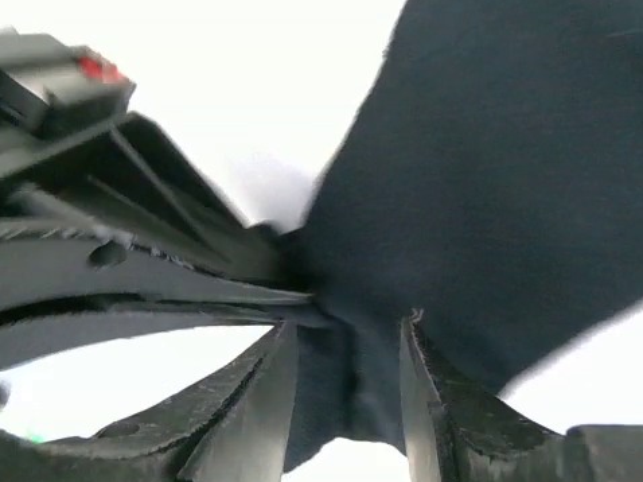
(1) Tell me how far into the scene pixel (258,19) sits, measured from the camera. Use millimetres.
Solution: The camera is 162 millimetres from pixel (258,19).
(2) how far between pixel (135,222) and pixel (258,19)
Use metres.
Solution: 0.070 metres or so.
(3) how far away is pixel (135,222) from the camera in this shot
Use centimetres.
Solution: The camera is 15.1 centimetres from pixel (135,222).
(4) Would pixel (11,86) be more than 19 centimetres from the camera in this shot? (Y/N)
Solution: N.
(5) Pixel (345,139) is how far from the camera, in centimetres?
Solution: Roughly 16.0 centimetres.
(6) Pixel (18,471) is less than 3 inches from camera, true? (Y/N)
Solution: Y.
